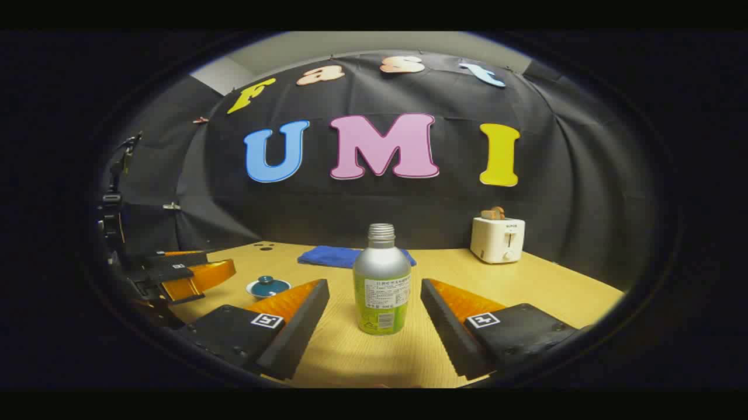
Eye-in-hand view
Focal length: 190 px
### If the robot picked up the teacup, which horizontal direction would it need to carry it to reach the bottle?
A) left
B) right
B

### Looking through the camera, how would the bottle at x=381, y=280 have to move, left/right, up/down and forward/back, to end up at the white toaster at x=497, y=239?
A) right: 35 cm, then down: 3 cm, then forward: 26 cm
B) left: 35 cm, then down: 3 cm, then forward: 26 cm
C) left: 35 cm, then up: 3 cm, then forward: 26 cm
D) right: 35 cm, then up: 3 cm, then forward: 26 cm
D

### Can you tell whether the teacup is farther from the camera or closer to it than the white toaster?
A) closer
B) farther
A

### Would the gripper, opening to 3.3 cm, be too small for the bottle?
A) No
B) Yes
B

